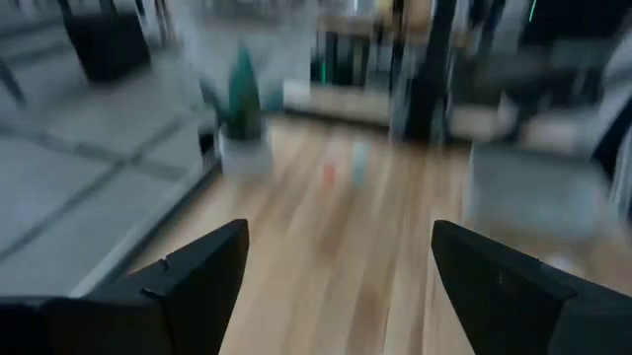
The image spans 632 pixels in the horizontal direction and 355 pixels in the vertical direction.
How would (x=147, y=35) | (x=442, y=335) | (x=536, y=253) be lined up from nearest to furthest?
1. (x=442, y=335)
2. (x=536, y=253)
3. (x=147, y=35)

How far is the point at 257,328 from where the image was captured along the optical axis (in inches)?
15.62

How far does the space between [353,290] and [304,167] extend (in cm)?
29.3

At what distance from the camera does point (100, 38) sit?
8.826ft

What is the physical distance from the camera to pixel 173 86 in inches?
118.96

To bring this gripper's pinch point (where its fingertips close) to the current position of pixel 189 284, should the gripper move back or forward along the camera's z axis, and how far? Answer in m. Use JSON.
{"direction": "back", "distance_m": 0.043}

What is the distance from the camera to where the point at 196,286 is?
2.72 inches

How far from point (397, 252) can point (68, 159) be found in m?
2.415

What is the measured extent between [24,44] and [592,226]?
13.491 ft

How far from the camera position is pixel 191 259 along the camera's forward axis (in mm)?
73

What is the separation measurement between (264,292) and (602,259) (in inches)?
20.24

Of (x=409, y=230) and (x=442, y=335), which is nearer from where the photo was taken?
(x=442, y=335)

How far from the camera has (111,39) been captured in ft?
9.168

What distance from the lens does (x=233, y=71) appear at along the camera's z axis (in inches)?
22.52

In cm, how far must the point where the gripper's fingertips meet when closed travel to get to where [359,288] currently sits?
36.3

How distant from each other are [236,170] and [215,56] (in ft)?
11.501

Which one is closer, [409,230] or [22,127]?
[409,230]

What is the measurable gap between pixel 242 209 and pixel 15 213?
1.917 m

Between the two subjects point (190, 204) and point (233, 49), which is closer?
point (190, 204)

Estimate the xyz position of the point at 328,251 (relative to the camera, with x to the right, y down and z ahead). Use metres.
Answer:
(0.016, 0.111, 0.493)

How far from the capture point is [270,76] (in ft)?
10.605

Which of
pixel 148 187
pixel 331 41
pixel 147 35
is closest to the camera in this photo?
pixel 331 41

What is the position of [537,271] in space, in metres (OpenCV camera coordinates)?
(0.048, 0.020, 0.069)

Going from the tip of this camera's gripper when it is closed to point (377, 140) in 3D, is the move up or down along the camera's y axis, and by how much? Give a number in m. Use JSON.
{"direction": "up", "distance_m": 0.111}

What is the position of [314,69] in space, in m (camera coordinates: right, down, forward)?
(-0.025, -0.768, 2.219)

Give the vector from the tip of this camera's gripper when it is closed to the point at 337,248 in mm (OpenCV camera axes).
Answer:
(19, 88, 387)

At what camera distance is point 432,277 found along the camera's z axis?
0.459 m
